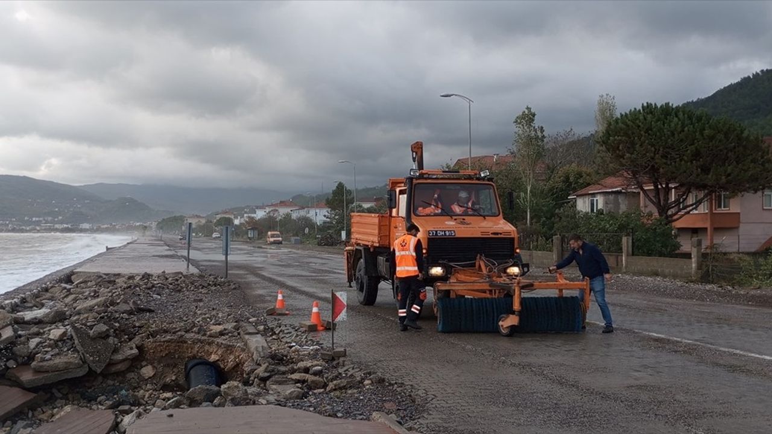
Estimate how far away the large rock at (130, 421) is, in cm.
691.4
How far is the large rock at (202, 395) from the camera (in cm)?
713.7
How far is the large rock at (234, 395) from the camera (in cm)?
701.6
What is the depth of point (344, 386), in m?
7.520
